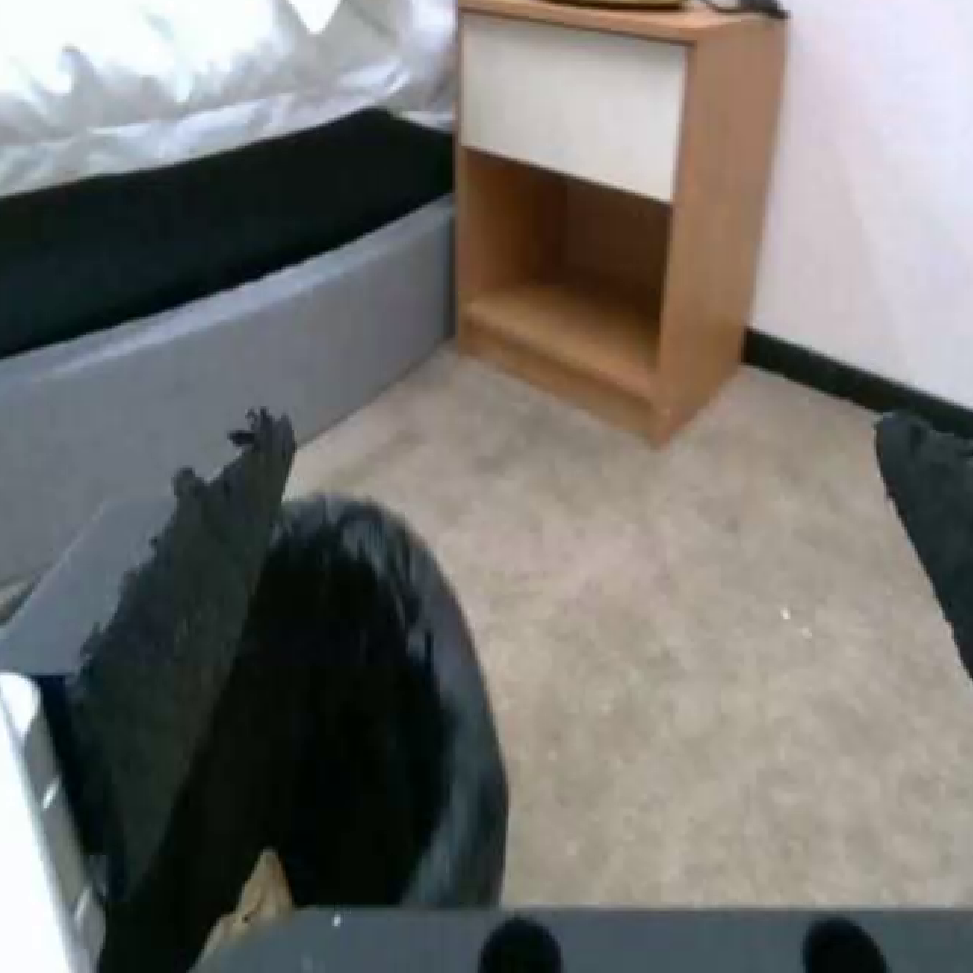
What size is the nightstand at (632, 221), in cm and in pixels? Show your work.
True span ≈ 49.5 cm
Opposite edges: (456, 206), (759, 233)
Span in pixels = sqrt((759 - 456)^2 + (233 - 206)^2) = 304 px
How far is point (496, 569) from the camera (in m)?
0.865
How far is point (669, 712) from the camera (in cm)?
71.9
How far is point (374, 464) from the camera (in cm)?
101.5
